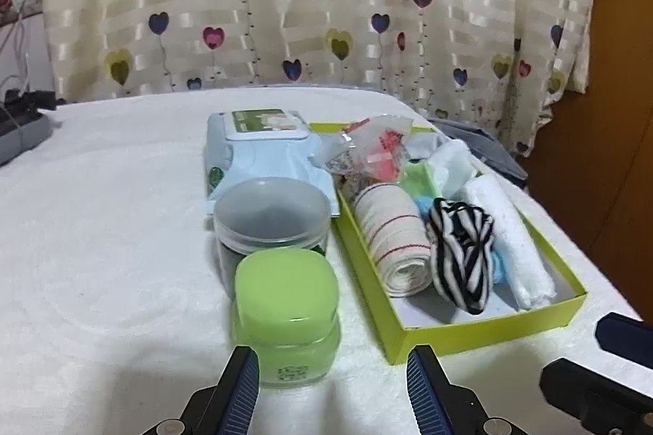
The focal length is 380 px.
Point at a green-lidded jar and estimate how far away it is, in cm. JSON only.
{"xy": [287, 317], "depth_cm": 15.9}
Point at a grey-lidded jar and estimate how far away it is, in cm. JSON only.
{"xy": [270, 219], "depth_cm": 21.0}
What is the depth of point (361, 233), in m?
0.250
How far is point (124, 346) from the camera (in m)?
0.197
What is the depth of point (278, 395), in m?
0.190
